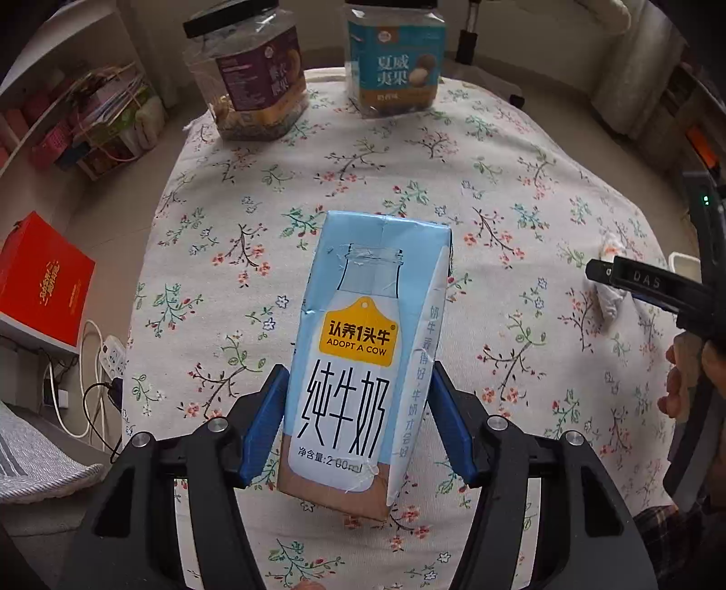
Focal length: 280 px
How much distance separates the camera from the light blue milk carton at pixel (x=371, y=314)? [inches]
3.8 inches
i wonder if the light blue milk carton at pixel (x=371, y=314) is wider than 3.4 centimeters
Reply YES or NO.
YES
